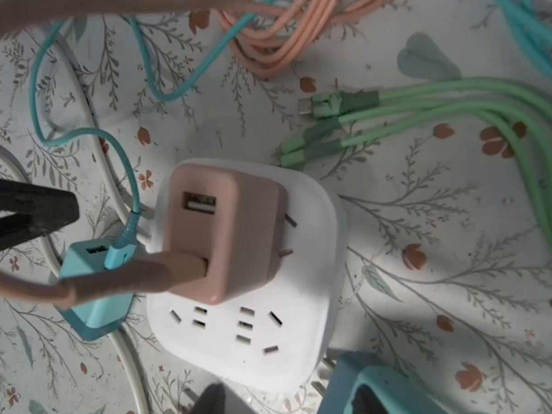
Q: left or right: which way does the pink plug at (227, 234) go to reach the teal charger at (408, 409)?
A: right
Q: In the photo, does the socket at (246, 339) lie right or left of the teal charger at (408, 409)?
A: left
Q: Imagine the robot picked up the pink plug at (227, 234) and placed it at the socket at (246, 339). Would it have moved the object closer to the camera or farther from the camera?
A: farther
